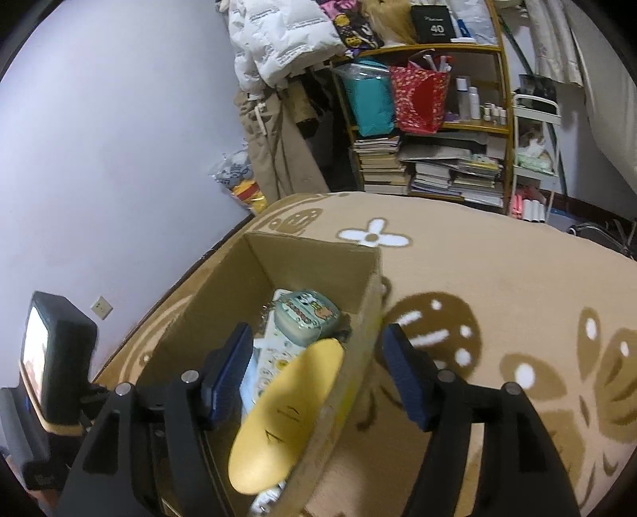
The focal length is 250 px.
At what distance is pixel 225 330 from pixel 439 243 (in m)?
0.291

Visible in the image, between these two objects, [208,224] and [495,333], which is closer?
[495,333]

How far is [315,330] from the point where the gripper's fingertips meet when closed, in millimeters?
87

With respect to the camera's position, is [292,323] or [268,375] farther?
[292,323]

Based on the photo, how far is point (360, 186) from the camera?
1118mm

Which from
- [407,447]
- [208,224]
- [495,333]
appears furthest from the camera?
[208,224]

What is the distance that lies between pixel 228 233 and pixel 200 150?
47.8cm

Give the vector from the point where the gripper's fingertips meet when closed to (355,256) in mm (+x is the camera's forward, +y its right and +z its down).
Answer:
(70, 30, -43)

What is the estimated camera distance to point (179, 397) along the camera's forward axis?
0.198 ft

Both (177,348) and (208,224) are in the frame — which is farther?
(208,224)

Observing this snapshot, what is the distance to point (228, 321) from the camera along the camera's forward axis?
0.774 ft

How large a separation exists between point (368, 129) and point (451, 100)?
0.373 m

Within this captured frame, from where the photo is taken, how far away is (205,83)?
884 mm

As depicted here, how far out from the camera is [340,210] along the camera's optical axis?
44.2 centimetres

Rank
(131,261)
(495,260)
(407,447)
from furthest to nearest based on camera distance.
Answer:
1. (131,261)
2. (495,260)
3. (407,447)

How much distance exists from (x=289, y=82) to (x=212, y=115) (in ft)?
1.423

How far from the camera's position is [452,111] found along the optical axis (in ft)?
2.366

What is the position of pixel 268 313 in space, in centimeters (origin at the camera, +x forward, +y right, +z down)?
(29.2, -6.0, 6.0)

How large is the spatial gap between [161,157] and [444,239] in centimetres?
114.1

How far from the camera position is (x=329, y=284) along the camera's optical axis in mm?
245

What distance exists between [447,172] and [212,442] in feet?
3.561

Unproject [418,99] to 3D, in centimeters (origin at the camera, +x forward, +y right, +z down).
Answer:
(63.4, 33.6, -55.0)

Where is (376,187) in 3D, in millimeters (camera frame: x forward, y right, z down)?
(1060, 271, -352)

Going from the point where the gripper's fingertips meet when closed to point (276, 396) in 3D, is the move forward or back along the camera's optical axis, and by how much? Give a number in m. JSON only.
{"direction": "forward", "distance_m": 0.031}

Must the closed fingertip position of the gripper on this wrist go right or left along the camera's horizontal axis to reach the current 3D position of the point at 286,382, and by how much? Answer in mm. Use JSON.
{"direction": "left", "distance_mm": 24}

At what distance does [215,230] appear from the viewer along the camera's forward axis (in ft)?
3.951

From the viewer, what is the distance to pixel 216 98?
96.0cm
